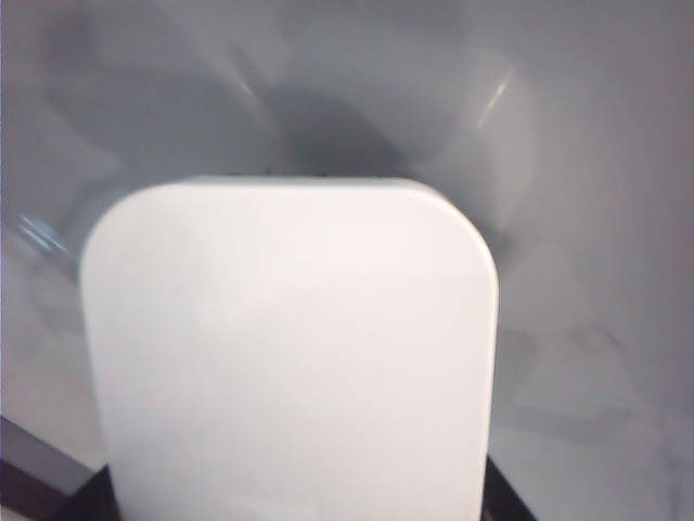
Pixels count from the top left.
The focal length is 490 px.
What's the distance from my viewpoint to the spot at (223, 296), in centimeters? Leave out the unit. 7.7
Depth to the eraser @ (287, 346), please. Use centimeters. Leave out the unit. 8.0
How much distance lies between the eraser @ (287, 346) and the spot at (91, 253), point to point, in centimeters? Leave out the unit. 3.3
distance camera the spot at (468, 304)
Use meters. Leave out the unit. 0.078
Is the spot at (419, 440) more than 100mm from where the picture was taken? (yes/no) No.
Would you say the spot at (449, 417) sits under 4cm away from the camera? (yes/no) No.
